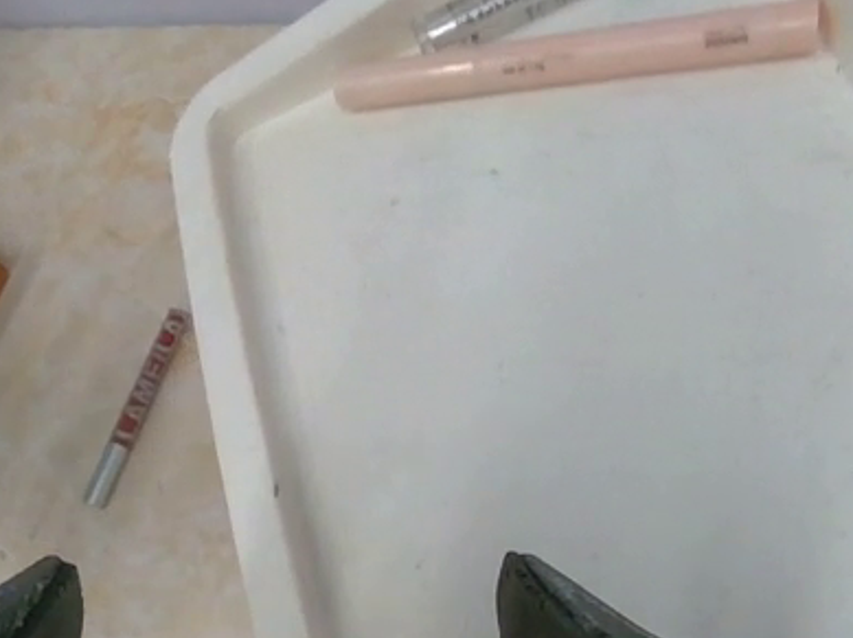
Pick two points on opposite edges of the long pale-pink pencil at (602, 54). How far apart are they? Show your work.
Real span ≈ 13.3 cm
Edge pixels: (336, 89), (829, 25)
Span in the image = √((829 − 336)² + (89 − 25)²) = 497 px
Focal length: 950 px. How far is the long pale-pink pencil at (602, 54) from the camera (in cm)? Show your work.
Distance = focal length × real span ÷ span in the image = 950 × 13.3 ÷ 497 = 25.4 cm
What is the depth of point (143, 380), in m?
0.591
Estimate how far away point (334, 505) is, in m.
0.248
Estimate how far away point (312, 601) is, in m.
0.234
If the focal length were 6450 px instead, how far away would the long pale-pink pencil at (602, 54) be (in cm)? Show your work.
Distance = focal length × real span ÷ span in the image = 6450 × 13.3 ÷ 497 = 172.6 cm
